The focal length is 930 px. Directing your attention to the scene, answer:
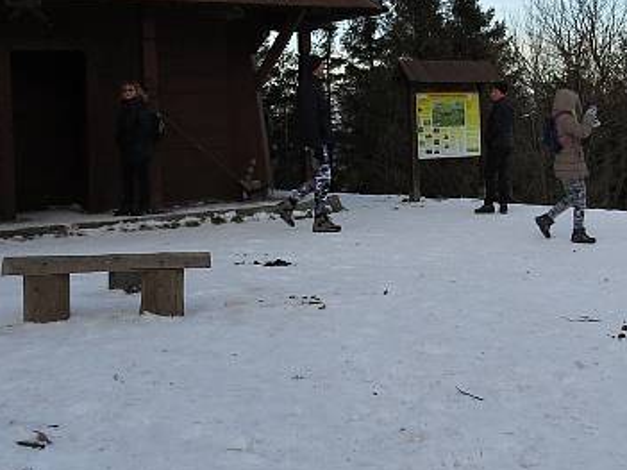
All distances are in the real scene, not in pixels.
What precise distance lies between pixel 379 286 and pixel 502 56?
27.6 metres

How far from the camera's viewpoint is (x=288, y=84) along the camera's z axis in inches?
1155

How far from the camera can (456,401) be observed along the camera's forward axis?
4.67m

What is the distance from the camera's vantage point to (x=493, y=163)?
13158 mm

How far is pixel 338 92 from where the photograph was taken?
31.4 m

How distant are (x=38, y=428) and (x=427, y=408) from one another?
5.80 ft

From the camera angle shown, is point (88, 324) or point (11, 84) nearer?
point (88, 324)

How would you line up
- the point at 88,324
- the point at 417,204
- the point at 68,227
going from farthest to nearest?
the point at 417,204 > the point at 68,227 > the point at 88,324

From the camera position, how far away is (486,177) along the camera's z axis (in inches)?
523

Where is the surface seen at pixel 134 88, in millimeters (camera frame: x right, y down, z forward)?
(-2172, -1814, 11627)

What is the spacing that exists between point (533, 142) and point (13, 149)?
81.8 feet

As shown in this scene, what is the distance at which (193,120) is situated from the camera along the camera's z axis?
12.9 metres

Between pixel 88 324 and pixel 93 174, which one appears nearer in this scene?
pixel 88 324

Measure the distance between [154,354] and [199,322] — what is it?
0.83m

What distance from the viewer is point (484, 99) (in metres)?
16.3

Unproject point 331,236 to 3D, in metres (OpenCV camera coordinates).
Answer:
(0.22, 0.01, 10.91)

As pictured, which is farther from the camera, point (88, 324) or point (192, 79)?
point (192, 79)

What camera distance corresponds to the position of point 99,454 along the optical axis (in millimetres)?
4118

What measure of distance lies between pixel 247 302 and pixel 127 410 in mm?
2475

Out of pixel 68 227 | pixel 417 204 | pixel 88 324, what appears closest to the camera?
pixel 88 324

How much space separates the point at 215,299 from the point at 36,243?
166 inches

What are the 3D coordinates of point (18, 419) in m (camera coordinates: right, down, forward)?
(-1.32, 0.82, 4.54)

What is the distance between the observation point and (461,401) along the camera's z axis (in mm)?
4671
